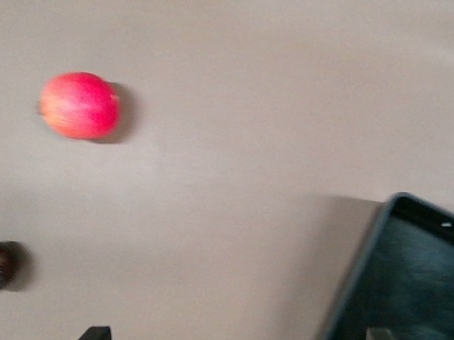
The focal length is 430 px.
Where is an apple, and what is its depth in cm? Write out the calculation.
Position in the image: (78, 102)
Opposite edges: (40, 105), (118, 105)
Apparent size = 118 - 40 = 78 px
Physical size ≈ 7.9 cm
Depth = focal length × physical size / apparent size = 430 × 7.9 / 78 = 43.6 cm
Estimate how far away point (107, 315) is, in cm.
51.1
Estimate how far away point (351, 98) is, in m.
0.491
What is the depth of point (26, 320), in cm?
52.1
